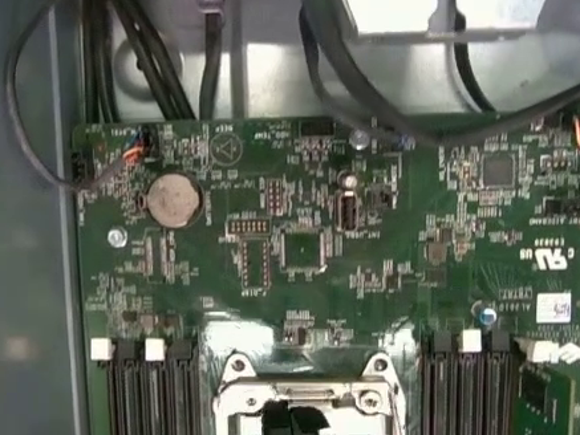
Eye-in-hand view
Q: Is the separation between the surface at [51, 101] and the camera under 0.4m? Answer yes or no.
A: yes
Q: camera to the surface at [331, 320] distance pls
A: approx. 0.207m
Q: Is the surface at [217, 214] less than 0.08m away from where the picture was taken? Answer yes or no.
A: no
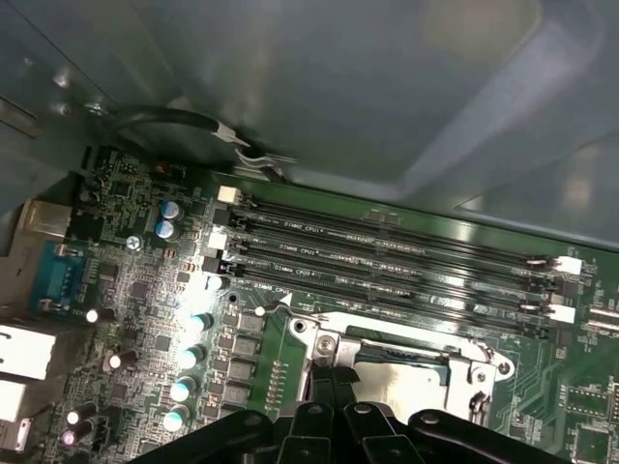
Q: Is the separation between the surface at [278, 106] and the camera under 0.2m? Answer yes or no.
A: yes
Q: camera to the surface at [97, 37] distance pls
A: approx. 0.089m
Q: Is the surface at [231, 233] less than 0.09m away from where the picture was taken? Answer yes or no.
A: no
